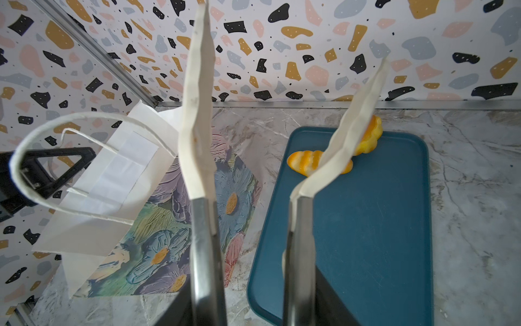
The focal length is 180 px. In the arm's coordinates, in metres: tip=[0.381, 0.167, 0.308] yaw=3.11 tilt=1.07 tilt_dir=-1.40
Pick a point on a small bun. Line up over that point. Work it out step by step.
Small bun: pixel (369, 138)
Going straight down, the gripper lands at: (254, 265)
Error right in the picture ≈ 0.148 m
Error up in the picture ≈ 0.205 m
Picture right, in the arm's axes = (cos(yaw), sin(yaw)) = (cos(3.11), sin(3.11)) = (-1.000, 0.032)
Picture up, in the arm's axes = (-sin(yaw), cos(yaw)) = (-0.032, -1.000)
Move = error right * picture right + error up * picture up = 0.148 * (-1.000, 0.032) + 0.205 * (-0.032, -1.000) = (-0.155, -0.200) m
New position = tip + move = (0.381, 0.167) + (-0.155, -0.200) = (0.226, -0.033) m
Distance to move = sqrt((-0.155)^2 + (-0.200)^2) = 0.253 m
Lined up already (within 0.02 m)? 0.253 >= 0.02, so no
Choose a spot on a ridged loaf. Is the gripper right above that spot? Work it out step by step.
Ridged loaf: pixel (307, 165)
Going straight down, the gripper lands at: (254, 265)
Error right in the picture ≈ 0.030 m
Error up in the picture ≈ 0.189 m
Picture right, in the arm's axes = (cos(yaw), sin(yaw)) = (cos(3.11), sin(3.11)) = (-1.000, 0.032)
Picture up, in the arm's axes = (-sin(yaw), cos(yaw)) = (-0.032, -1.000)
Move = error right * picture right + error up * picture up = 0.030 * (-1.000, 0.032) + 0.189 * (-0.032, -1.000) = (-0.036, -0.188) m
New position = tip + move = (0.381, 0.167) + (-0.036, -0.188) = (0.345, -0.021) m
Distance to move = sqrt((-0.036)^2 + (-0.188)^2) = 0.191 m
Lined up (within 0.02 m)? 0.191 >= 0.02, so no
